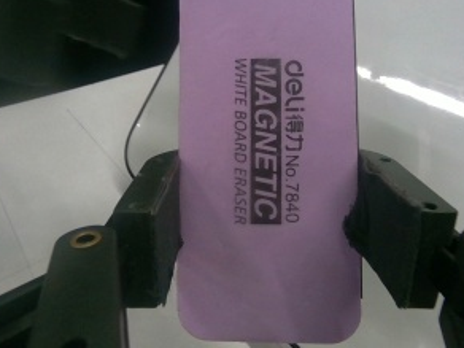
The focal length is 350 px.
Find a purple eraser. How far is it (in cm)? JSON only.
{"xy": [270, 262], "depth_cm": 9.3}
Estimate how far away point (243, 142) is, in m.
0.09
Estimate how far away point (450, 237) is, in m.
0.07
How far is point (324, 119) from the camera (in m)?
0.09
